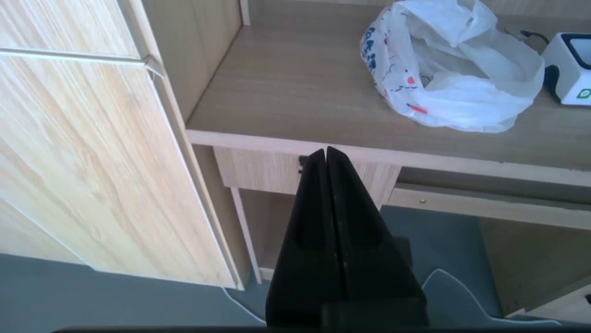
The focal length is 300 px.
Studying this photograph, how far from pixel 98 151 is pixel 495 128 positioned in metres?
0.624

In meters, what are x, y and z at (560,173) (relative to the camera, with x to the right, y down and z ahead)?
(0.372, 0.000, 0.414)

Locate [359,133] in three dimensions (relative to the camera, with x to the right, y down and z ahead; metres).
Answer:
(0.098, -0.059, 0.448)

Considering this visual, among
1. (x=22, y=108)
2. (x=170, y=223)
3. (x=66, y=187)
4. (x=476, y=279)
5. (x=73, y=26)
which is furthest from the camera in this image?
(x=476, y=279)

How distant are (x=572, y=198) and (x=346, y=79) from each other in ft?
1.399

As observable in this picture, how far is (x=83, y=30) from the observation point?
0.347m

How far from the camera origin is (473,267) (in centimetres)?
110.8

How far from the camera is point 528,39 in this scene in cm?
64.2

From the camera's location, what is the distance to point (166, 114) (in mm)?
422

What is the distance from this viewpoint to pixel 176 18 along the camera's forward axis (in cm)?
37.8

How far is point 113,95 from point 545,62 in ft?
2.292

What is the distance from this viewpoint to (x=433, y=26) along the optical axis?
499mm

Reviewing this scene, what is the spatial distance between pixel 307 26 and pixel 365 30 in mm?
123

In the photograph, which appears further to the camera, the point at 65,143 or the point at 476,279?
the point at 476,279

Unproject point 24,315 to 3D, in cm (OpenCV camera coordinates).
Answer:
(-96.1, 50.7, 107.8)

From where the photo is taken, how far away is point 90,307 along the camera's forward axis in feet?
3.563

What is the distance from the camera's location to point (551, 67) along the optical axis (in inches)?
19.84

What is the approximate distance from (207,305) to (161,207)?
2.008 feet

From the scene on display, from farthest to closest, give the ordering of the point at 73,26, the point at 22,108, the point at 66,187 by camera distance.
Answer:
the point at 66,187, the point at 22,108, the point at 73,26

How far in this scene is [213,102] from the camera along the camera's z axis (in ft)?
1.589

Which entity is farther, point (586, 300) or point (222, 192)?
point (586, 300)

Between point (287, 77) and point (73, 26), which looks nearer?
point (73, 26)

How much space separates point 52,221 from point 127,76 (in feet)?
1.821
